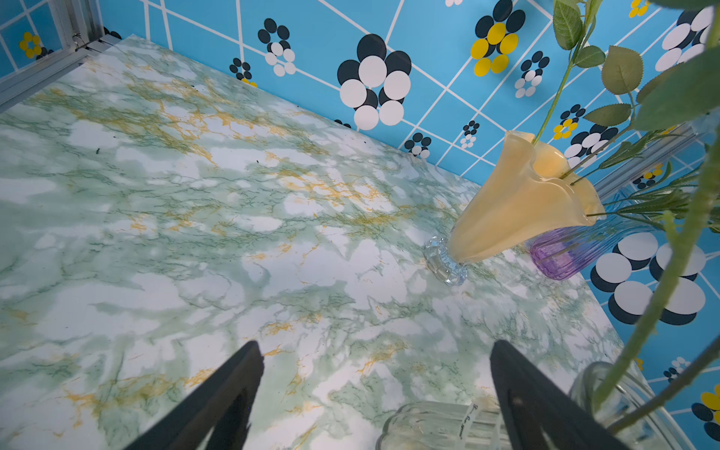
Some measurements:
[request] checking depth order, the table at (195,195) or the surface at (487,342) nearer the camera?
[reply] table at (195,195)
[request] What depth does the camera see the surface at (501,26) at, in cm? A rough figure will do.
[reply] 46
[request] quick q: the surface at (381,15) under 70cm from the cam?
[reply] Yes.
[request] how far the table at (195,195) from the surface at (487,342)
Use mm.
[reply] 467
